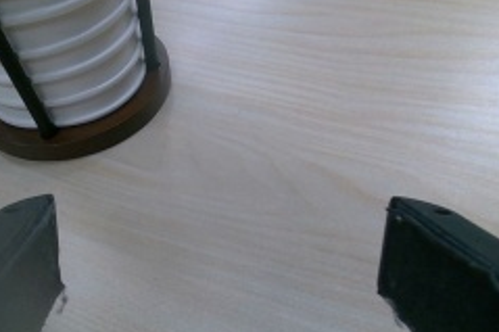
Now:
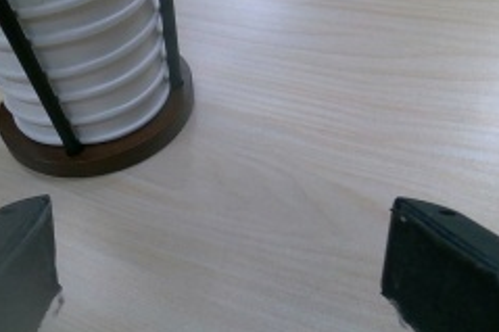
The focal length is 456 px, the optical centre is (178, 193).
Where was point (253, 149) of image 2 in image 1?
[230, 129]
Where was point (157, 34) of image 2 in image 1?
[131, 14]
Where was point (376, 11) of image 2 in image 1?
out of view
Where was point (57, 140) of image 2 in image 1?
[31, 124]
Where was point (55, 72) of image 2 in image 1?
[26, 52]
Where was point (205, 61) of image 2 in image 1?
[182, 42]
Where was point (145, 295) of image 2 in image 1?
[121, 276]
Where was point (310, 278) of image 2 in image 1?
[284, 256]
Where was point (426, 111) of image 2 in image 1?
[401, 90]
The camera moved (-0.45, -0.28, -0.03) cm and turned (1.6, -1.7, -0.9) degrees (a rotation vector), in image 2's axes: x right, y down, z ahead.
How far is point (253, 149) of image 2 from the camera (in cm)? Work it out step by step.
Same point in image 1: (230, 129)
Lens distortion: small
Without the rotation = (230, 129) rotated by (-1.6, 1.7, 0.9) degrees = (244, 143)
Parallax in x = 244 − 253 = -9 px, too small to triangulate
Depth by eye ≈ 21.4 cm
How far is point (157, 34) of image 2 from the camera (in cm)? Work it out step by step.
Same point in image 1: (131, 14)
Lens distortion: small
Without the rotation = (131, 14) rotated by (-1.6, 1.7, 0.9) degrees = (148, 28)
Parallax in x = 148 − 157 = -9 px, too small to triangulate
Depth by eye ≈ 20.7 cm
